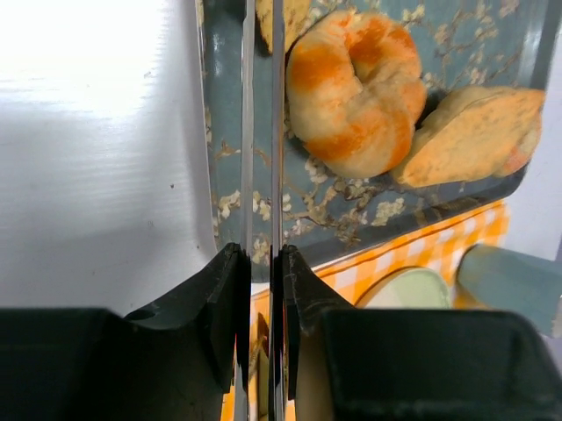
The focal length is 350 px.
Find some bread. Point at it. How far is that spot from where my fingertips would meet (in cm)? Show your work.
Where the fingertips would meet: at (261, 252), depth: about 14.9 cm
Bread: at (480, 133), depth: about 28.7 cm
Forward = object depth - fingertip depth = 28.7 - 14.9 = 13.8 cm
Right of the fingertips: about 17.9 cm
Down from the fingertips: about -8.4 cm
Total distance = sqrt(forward^2 + right^2 + down^2) = sqrt(13.8^2 + 17.9^2 + (-8.4)^2) = 24.1 cm
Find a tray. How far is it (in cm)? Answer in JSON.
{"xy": [471, 41], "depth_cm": 32.5}
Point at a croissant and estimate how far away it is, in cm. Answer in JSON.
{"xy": [356, 89], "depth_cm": 21.3}
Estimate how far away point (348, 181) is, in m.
0.283
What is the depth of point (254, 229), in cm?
24.4
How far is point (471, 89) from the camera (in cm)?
28.5
